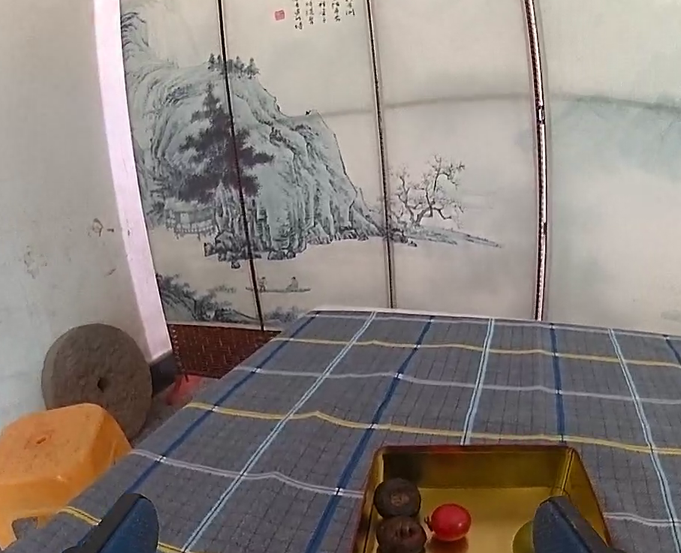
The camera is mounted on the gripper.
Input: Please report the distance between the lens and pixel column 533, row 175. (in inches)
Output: 39.0 inches
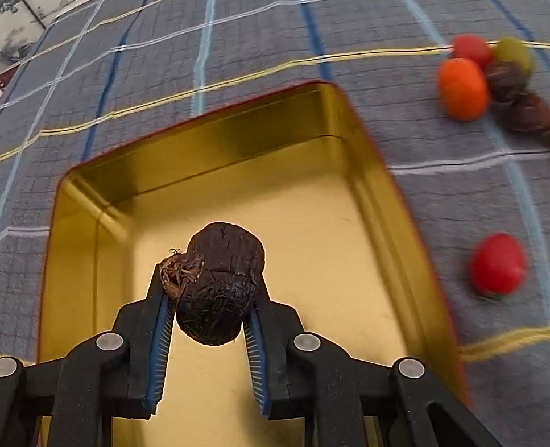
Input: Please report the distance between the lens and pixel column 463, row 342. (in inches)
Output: 5.7 inches
